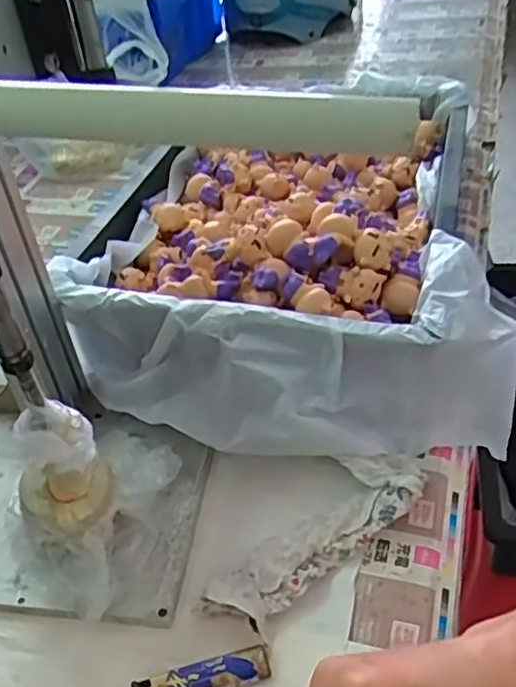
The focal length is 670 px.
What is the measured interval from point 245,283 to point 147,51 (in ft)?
1.853

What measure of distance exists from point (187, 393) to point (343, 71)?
2.662ft

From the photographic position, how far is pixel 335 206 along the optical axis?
548 mm

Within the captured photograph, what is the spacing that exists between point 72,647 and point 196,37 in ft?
3.470

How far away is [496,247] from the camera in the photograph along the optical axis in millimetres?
1936

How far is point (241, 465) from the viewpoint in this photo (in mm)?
498

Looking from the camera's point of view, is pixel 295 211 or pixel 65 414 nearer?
pixel 65 414

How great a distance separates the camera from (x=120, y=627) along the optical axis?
1.339 ft

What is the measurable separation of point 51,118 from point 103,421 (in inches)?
12.30

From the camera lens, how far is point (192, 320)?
0.493 m

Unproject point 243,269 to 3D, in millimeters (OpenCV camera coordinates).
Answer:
(-12, -57, 538)

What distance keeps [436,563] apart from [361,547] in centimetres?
4.9

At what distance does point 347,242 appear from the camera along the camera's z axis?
0.520 meters

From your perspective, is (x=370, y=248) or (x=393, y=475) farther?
(x=370, y=248)

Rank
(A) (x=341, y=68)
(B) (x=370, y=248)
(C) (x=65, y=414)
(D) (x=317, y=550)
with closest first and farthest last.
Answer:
(C) (x=65, y=414) → (D) (x=317, y=550) → (B) (x=370, y=248) → (A) (x=341, y=68)

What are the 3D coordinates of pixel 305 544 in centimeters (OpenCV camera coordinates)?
(3.2, 13.4, 43.8)

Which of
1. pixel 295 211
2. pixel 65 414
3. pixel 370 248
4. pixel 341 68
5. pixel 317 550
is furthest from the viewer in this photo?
pixel 341 68

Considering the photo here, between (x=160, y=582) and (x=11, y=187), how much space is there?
28.0 centimetres

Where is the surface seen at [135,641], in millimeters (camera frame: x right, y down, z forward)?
(-76, 186, 400)

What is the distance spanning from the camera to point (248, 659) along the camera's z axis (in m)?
0.378

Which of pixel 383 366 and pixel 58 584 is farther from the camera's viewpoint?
pixel 383 366

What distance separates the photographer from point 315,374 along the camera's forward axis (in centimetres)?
47.8

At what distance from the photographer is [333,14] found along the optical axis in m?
1.276
